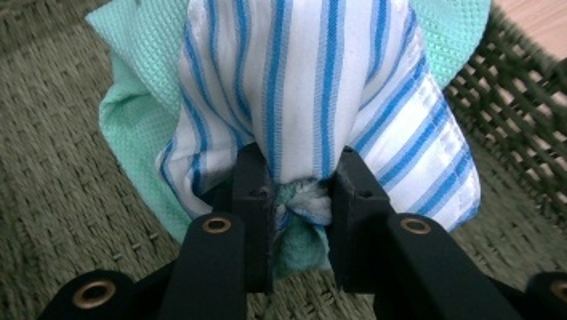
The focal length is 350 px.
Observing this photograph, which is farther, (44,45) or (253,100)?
(44,45)

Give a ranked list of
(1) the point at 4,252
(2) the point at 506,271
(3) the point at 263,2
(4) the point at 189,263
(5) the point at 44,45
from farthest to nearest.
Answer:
(5) the point at 44,45 > (2) the point at 506,271 > (1) the point at 4,252 > (3) the point at 263,2 > (4) the point at 189,263

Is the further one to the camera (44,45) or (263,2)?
(44,45)

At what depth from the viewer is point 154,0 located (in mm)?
97

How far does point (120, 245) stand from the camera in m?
0.188

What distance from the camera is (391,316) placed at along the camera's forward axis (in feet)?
0.233

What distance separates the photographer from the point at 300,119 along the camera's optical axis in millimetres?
85

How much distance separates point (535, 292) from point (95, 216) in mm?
199

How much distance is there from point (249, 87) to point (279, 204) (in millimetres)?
32

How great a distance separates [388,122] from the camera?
0.329ft

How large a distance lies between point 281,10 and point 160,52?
3.9 centimetres

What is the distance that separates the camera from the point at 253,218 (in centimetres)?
7.6

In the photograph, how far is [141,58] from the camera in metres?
0.098

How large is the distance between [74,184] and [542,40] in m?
0.315

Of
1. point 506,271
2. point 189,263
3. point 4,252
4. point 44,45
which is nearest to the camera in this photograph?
point 189,263

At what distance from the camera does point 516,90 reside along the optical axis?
0.172m

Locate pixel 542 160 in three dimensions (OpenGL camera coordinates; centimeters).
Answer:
(13.2, 0.0, -18.5)

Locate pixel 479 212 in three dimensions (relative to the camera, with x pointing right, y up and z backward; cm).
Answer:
(10.9, -2.9, -20.1)

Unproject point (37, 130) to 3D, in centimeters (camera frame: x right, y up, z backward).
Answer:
(-15.3, 1.8, -20.6)

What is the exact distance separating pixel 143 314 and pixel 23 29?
0.838 ft

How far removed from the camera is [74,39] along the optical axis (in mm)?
226

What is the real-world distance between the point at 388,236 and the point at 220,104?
0.181ft

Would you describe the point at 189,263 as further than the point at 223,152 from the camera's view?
No
